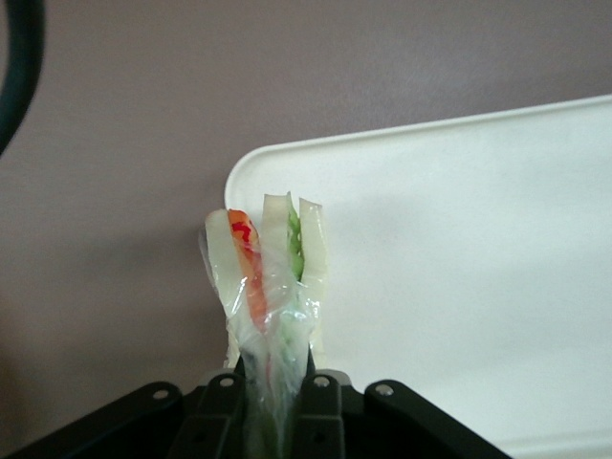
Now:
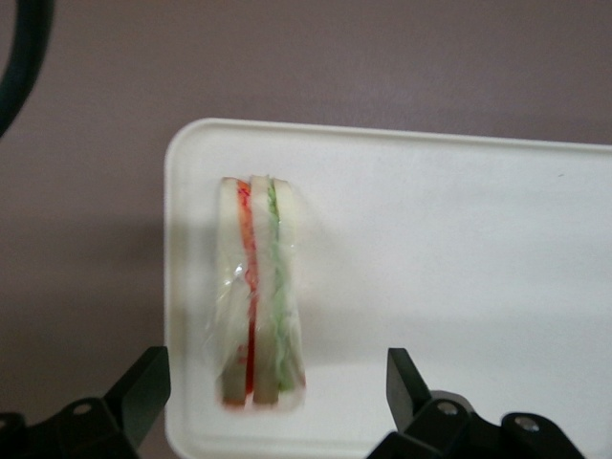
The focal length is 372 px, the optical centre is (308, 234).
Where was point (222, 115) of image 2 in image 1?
[272, 140]
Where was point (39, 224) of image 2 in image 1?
[114, 286]
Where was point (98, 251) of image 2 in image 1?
[176, 301]
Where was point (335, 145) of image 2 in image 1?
[394, 146]
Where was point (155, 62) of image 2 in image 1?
[194, 101]
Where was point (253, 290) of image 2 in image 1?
moved
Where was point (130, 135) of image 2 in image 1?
[184, 180]
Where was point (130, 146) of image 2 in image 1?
[186, 191]
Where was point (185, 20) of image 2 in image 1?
[216, 51]
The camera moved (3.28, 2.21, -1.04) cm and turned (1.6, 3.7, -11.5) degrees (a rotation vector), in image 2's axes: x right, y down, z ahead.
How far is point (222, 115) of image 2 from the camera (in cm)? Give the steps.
Same point in image 1: (272, 140)
Lens distortion: small
With the camera's turn undone = (272, 140) rotated by (-1.6, -3.7, 11.5) degrees = (267, 143)
Shift in x = 267 - 222 = 45 px
Pixels from centre = 267 - 308 = -41 px
Depth = (focal length * move right - pixels from centre * move ahead) / shift = (372 * 3.28 - (-41) * (-1.04)) / 45 = (1220.16 - 42.64) / 45 = 1177.52 / 45 = 26.2 cm
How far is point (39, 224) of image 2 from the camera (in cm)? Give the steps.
Same point in image 1: (114, 286)
Lens distortion: small
With the camera's turn undone = (114, 286) rotated by (-1.6, -3.7, 11.5) degrees = (74, 255)
Shift in x = 74 - 39 = 35 px
Pixels from centre = 74 - 308 = -234 px
Depth = (focal length * move right - pixels from centre * move ahead) / shift = (372 * 3.28 - (-234) * (-1.04)) / 35 = (1220.16 - 243.36) / 35 = 976.8 / 35 = 27.9 cm
